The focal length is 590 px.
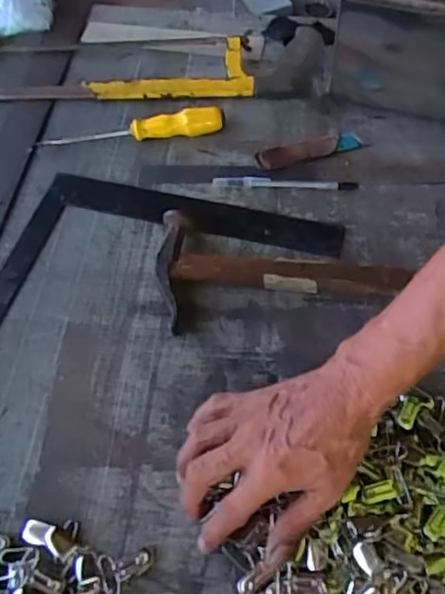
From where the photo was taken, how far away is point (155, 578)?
0.445 metres

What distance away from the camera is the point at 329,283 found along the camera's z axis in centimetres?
53.8

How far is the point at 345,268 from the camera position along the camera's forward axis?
1.790ft

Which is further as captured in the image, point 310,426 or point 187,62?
point 187,62

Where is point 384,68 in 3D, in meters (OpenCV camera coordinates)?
(0.205, -0.289, 0.700)

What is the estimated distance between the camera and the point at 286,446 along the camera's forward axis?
1.330ft

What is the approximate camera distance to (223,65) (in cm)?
70.6

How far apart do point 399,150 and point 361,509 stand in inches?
15.41

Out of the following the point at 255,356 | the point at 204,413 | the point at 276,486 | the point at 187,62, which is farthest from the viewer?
the point at 187,62

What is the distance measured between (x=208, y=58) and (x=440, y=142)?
312 mm

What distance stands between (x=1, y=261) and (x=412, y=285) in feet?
1.282

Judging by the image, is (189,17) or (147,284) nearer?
(147,284)

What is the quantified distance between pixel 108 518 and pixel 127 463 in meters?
0.040

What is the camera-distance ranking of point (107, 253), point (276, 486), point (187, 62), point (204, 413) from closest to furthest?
point (276, 486)
point (204, 413)
point (107, 253)
point (187, 62)

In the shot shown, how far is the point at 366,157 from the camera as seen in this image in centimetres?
63.8

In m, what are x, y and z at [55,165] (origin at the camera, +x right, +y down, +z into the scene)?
(-0.180, -0.144, 0.638)

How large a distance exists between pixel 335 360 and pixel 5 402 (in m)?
0.278

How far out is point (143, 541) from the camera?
0.456 m

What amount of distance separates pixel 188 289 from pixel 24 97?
34.3 cm

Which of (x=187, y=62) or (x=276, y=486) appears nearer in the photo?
(x=276, y=486)

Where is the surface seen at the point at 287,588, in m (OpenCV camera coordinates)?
(0.045, 0.193, 0.423)

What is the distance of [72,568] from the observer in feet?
1.467

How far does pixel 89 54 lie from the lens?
0.739 m
